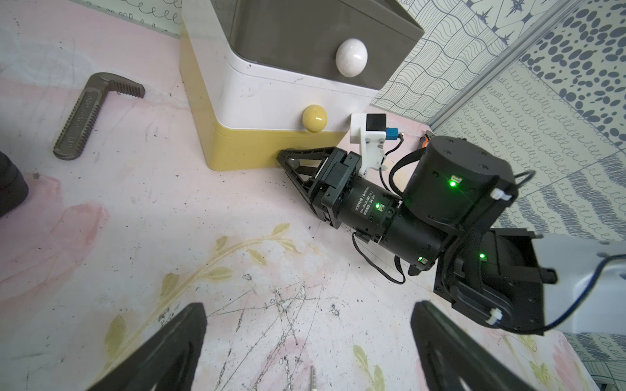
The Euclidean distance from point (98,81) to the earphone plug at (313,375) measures 38.7 cm.
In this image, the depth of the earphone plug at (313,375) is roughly 21.8 cm.
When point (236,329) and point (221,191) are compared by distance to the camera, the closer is point (236,329).
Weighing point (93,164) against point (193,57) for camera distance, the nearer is point (93,164).
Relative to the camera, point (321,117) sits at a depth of 24.6 cm.
